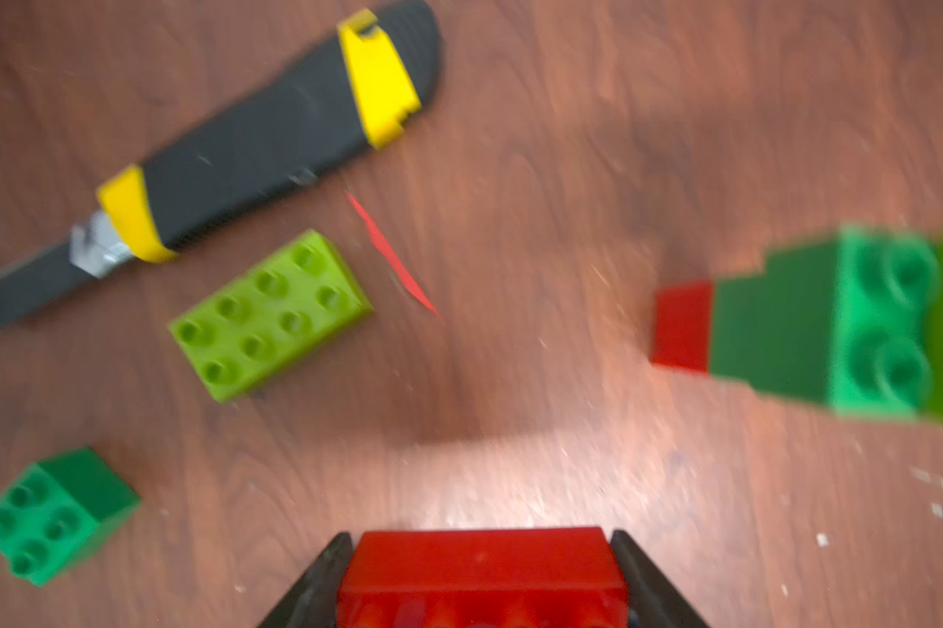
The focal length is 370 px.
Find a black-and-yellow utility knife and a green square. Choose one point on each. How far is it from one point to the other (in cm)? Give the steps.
Black-and-yellow utility knife: at (342, 98), depth ≈ 13.8 cm
Green square: at (299, 296), depth ≈ 13.7 cm
Gap across the image ≈ 7.2 cm
Depth gap = 13.8 - 13.7 = 0.1 cm
Total distance = √(gap across the image² + depth gap²) = √(7.2² + 0.1²) = 7.2 cm
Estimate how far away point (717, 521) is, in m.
0.167
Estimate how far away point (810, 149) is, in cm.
16.4
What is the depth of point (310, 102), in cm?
13.7
